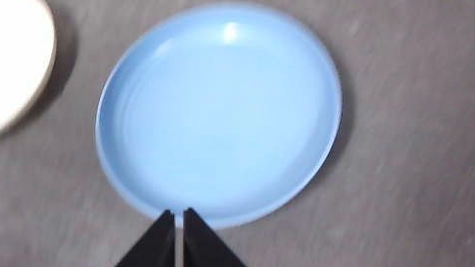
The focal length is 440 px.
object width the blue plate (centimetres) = 20
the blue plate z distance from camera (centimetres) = 38
